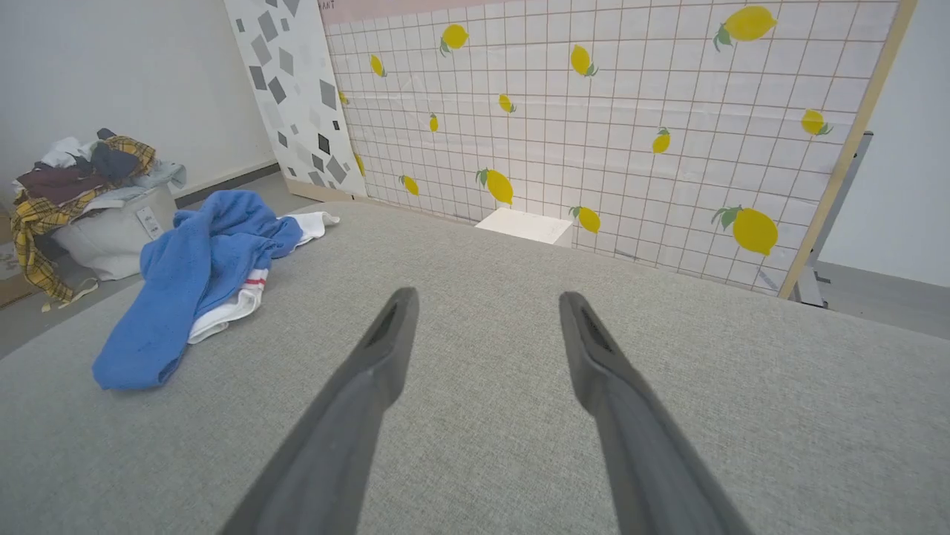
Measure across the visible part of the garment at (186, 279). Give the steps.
Actual size: about 23.3 cm
Edge pixels: (93, 377), (262, 202)
Apparent size = sqrt((262 - 93)^2 + (377 - 202)^2) = 243 px
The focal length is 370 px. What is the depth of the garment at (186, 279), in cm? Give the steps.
Distance = focal length * actual size / apparent size = 370 * 23.3 / 243 = 35.5 cm
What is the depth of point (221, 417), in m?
0.250
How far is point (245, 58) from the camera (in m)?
1.328
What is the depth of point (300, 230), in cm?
45.7
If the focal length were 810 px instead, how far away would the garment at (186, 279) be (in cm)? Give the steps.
Distance = focal length * actual size / apparent size = 810 * 23.3 / 243 = 77.7 cm
